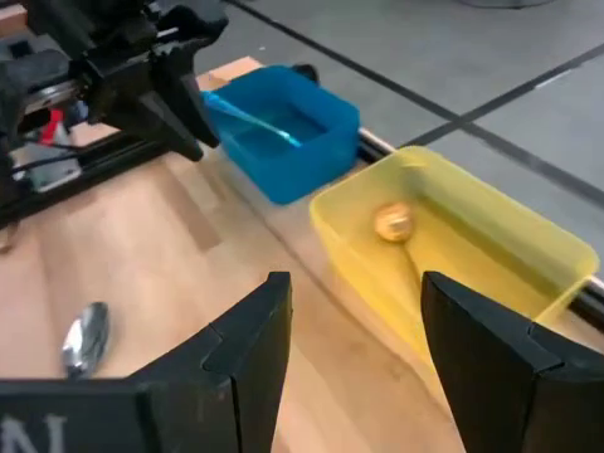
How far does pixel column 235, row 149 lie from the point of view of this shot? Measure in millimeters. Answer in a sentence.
Pixel column 235, row 149 is at a depth of 452 mm.
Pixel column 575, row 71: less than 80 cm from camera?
Nope.
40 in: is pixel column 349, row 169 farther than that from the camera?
Nope.
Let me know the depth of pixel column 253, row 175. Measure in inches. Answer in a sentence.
In camera coordinates, pixel column 253, row 175 has a depth of 17.9 in.
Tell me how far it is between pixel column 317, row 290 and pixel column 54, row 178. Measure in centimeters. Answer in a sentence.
Taking depth into account, pixel column 317, row 290 and pixel column 54, row 178 are 37.3 cm apart.
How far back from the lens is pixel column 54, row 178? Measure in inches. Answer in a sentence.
From where the picture was taken, pixel column 54, row 178 is about 20.3 in away.
